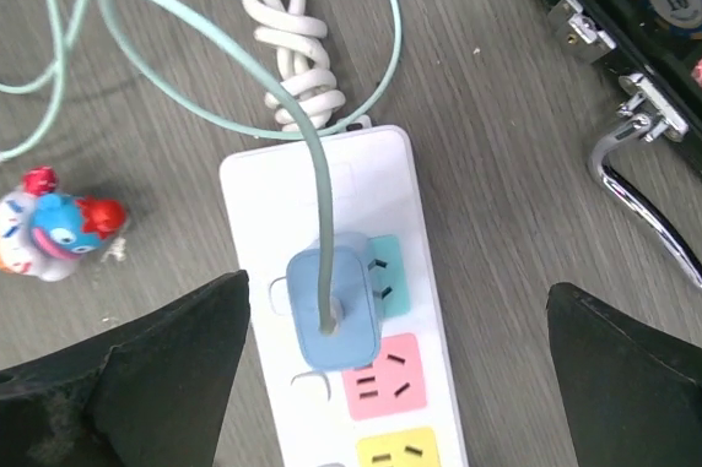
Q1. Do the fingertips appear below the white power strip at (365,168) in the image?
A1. Yes

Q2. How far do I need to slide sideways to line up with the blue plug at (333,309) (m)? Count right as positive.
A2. -0.020

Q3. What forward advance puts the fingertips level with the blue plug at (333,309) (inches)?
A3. 0.2

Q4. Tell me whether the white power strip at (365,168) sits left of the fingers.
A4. Yes

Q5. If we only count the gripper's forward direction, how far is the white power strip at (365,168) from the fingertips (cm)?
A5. 7.2

